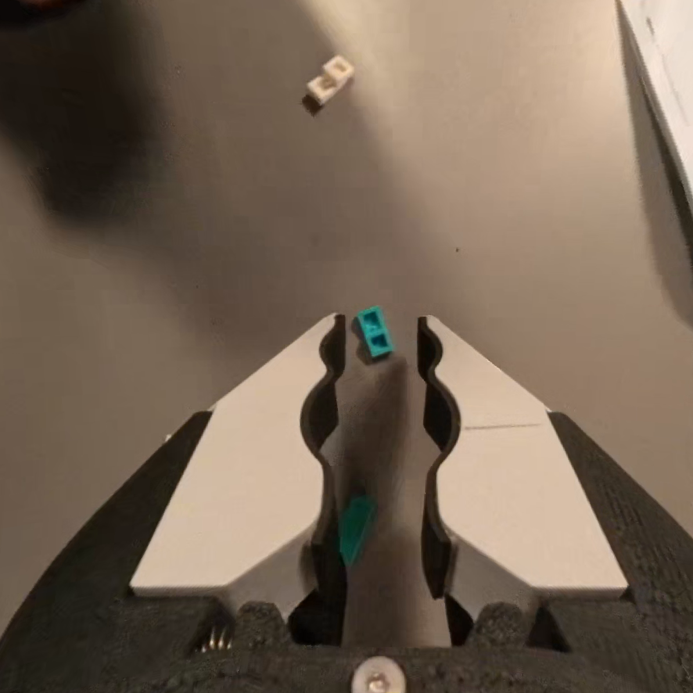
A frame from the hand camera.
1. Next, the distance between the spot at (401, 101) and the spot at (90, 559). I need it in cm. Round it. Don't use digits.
seventeen centimetres
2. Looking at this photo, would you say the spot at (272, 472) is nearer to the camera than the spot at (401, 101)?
yes
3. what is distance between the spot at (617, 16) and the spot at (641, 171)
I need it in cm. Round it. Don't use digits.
six centimetres
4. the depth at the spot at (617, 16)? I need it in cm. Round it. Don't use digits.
sixteen centimetres
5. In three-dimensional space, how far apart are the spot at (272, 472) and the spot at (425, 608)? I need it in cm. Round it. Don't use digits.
eleven centimetres
